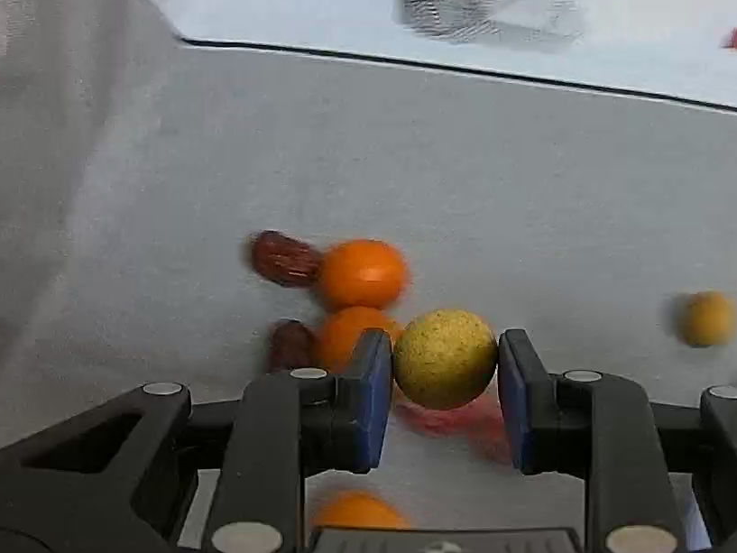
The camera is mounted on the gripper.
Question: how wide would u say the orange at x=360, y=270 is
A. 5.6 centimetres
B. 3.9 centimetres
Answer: B

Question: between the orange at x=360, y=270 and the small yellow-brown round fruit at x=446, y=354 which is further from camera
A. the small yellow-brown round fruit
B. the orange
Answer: B

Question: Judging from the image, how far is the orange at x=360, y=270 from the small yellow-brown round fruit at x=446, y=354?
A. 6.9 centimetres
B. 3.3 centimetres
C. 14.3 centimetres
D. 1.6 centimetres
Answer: C

